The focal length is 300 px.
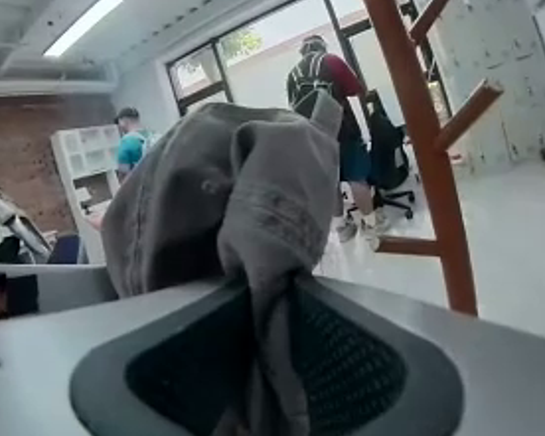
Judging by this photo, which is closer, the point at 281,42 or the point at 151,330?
the point at 151,330

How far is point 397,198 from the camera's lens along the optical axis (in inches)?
103.98

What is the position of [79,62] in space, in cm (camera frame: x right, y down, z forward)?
(-280.4, -204.9, 341.3)

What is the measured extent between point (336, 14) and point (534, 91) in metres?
2.332

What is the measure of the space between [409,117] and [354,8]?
11.697 feet

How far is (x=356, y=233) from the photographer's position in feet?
7.909

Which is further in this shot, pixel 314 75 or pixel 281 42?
pixel 281 42

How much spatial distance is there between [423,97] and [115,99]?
513.4 cm

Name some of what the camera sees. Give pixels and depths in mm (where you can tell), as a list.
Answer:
- cap [226, 192]
- coat rack [393, 56]: 241 mm

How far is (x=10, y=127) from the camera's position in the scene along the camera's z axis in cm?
296.6

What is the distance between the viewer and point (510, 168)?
2253mm

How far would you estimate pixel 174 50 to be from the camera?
360.6 cm

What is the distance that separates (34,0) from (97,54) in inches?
66.25

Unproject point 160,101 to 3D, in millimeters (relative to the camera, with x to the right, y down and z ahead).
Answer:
(-1648, -1621, 3936)

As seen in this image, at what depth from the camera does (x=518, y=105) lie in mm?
2046

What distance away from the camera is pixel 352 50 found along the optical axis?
120.00 inches

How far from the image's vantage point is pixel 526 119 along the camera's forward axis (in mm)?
2065

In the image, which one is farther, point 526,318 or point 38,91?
point 38,91
